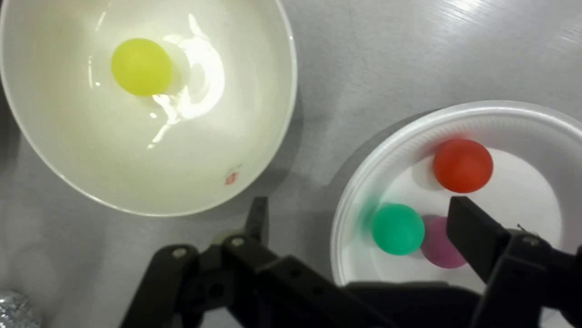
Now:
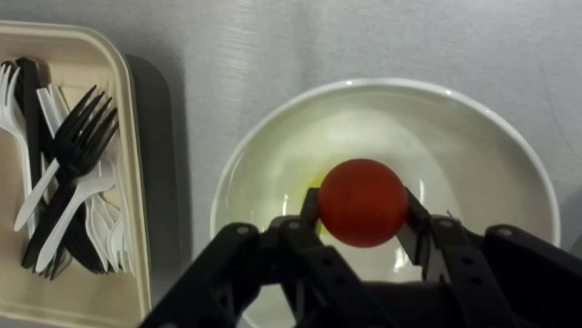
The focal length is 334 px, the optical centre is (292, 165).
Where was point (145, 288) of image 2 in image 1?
out of view
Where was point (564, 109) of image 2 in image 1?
[360, 25]
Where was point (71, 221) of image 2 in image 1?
out of view
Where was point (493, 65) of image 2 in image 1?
out of view
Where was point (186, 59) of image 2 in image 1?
out of view
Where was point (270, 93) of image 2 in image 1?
out of view
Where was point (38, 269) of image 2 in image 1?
out of view
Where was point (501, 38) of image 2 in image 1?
out of view
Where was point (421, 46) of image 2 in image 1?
out of view
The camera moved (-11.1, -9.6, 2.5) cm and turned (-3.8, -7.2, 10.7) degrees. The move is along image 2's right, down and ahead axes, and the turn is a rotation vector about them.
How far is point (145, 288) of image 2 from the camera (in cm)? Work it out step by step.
Match in image 1: out of view, so can't triangulate
Depth: about 24.1 cm
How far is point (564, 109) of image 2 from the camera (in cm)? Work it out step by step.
Match in image 1: (360, 25)
Lens distortion: small
Corrected for the turn = (360, 25) rotated by (3.8, 7.2, -10.7) degrees = (376, -21)
Parallax in x = 376 - 564 = -188 px
Pixels from centre = 376 - 292 = 84 px
Depth = (focal length * move right - pixels from centre * move ahead) / parallax = (334 * (-11.1) - 84 * 2.5) / (-188) = (-3707.4 - 210) / (-188) = -3917.4 / (-188) = 20.8 cm
